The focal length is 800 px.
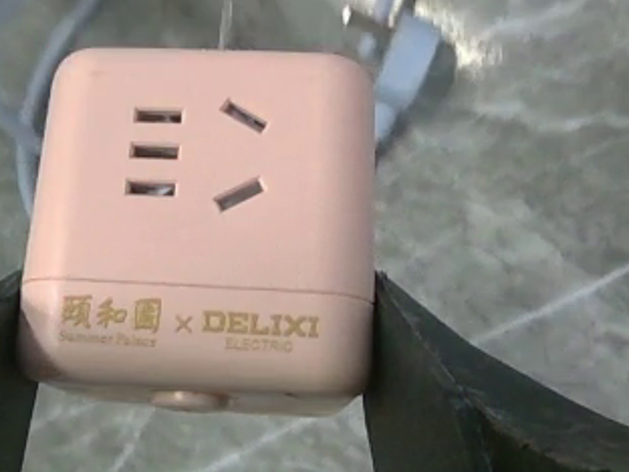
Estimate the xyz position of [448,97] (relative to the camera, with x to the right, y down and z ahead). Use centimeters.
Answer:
(5.5, -5.7, 33.2)

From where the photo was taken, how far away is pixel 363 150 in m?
0.131

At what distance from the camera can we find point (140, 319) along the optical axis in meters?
0.119

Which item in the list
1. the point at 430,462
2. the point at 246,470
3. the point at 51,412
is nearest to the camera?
the point at 430,462

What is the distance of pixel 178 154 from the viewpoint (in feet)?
0.422

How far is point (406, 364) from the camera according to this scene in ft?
0.356

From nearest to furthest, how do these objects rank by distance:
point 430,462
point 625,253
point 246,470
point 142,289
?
point 430,462, point 142,289, point 625,253, point 246,470

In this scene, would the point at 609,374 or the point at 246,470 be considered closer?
the point at 609,374

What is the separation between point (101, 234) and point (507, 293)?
0.237m

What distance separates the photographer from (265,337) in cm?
11.9

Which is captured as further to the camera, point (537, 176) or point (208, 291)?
point (537, 176)

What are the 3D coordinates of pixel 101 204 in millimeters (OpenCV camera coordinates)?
(-34, -5, 123)

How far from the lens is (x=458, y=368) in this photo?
10.0 centimetres

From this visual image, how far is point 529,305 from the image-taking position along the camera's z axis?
1.077 feet

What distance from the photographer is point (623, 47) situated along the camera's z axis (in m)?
0.313

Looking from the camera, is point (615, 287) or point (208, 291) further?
point (615, 287)

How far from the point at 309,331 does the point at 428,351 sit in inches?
0.88

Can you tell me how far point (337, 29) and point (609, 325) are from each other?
0.532ft

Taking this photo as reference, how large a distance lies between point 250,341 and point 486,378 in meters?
0.037

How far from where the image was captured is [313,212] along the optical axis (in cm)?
12.5

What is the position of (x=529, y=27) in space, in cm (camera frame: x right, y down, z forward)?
(8.5, -8.3, 32.1)

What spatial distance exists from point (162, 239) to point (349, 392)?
0.037m

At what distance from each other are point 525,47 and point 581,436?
0.268 meters
